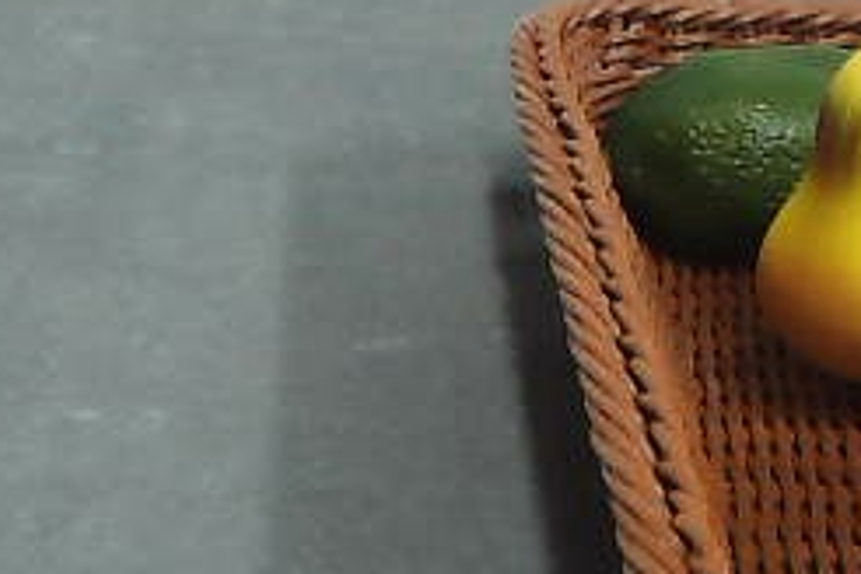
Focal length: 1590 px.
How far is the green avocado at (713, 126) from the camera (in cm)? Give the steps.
Real size: about 5.5 cm
Endpoints: (666, 251), (742, 51)
Size in the image = sqrt((742 - 666)^2 + (251 - 51)^2) = 214 px
Distance from the camera = focal length * real size / size in the image = 1590 * 5.5 / 214 = 40.9 cm
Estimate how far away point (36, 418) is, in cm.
37.6
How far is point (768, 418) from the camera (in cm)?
36.2
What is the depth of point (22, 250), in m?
0.446
